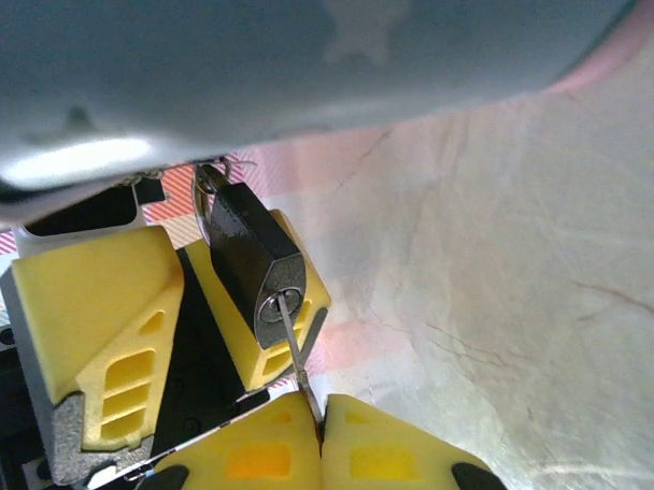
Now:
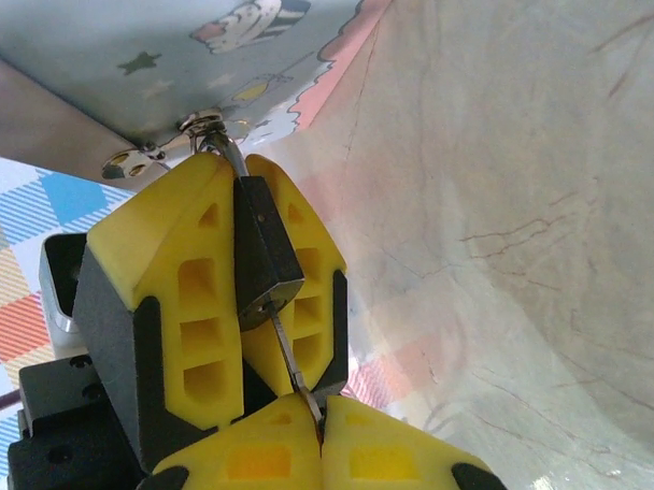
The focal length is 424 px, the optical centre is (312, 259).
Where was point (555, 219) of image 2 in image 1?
[511, 364]
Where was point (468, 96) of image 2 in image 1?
[465, 233]
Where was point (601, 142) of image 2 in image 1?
[562, 343]
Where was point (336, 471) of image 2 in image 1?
on the gripper
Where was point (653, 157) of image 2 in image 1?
[595, 378]
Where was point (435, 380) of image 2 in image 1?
[372, 401]
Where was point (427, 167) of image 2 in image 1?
[413, 253]
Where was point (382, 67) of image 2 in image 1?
[393, 152]
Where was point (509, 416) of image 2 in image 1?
hidden
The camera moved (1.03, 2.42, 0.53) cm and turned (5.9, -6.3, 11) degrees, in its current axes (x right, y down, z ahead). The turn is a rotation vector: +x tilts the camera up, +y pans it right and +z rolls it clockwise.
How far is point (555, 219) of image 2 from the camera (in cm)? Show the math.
Same point in image 1: (511, 364)
Lens distortion: small
With the camera's turn undone = (511, 364) rotated by (-5.9, 6.3, -11) degrees = (601, 371)
Parallax in y = 371 - 219 = 152 px
Pixels from centre = 371 - 259 = 112 px
Depth = (focal length × move down - pixels from centre × move ahead) / parallax = (424 × 2.42 - 112 × 0.53) / 152 = (1026.08 - 59.36) / 152 = 966.72 / 152 = 6.4 cm
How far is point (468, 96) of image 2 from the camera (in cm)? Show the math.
Same point in image 1: (465, 233)
Lens distortion: small
With the camera's turn undone = (465, 233) rotated by (-5.9, 6.3, -11) degrees = (515, 242)
Parallax in y = 242 - 96 = 146 px
Pixels from centre = 242 - 259 = -17 px
Depth = (focal length × move down - pixels from centre × move ahead) / parallax = (424 × 2.42 - (-17) × 0.53) / 146 = (1026.08 - (-9.01)) / 146 = 1035.09 / 146 = 7.1 cm
